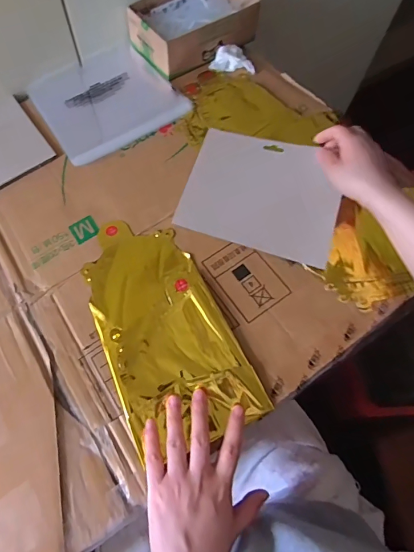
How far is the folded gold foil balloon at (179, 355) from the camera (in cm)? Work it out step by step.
Endpoints: (114, 222), (187, 441)
Actual span ≈ 26.7 cm
Span in pixels = sqrt((187 - 114)^2 + (441 - 222)^2) = 231 px
Focal length ≈ 380 px
Depth = focal length * actual span / span in pixels = 380 * 26.7 / 231 = 43.9 cm
